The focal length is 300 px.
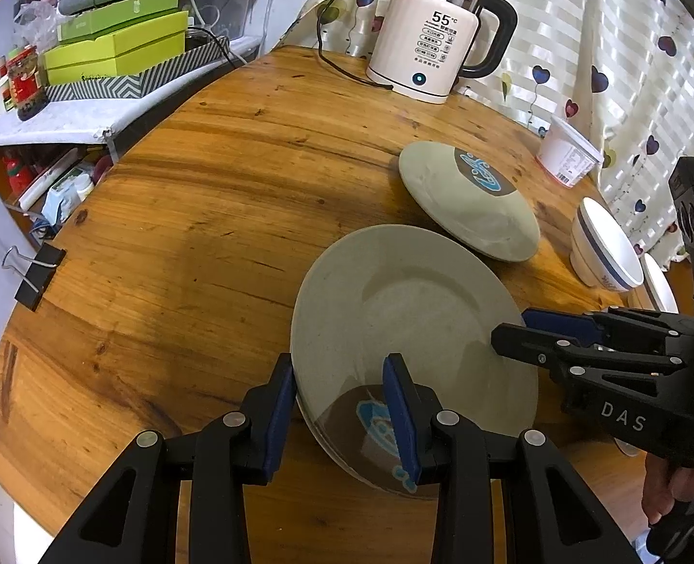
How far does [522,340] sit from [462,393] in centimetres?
4.4

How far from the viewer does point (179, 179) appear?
194mm

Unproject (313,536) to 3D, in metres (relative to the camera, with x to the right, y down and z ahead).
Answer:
(-0.014, 0.118, 0.100)

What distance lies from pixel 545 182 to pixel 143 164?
1.658ft

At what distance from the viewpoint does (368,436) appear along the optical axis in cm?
11.0

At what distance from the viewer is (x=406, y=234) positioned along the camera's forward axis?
165mm

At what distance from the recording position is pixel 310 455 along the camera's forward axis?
0.122 m

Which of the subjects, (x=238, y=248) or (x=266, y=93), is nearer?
(x=238, y=248)

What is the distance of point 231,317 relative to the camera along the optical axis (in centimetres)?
15.0

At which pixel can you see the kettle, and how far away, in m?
(429,44), 0.312 m

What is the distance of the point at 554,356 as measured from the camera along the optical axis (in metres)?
0.111

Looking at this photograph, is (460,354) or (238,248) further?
(238,248)

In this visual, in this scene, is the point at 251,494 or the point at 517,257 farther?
the point at 517,257

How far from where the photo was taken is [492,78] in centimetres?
46.3

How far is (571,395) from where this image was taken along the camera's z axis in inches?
3.18

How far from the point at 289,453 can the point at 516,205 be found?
0.940 ft

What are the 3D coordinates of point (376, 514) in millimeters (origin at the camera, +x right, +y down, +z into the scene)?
(15, 113, 111)

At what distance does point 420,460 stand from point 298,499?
81mm

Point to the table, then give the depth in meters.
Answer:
(206, 214), 0.182 meters
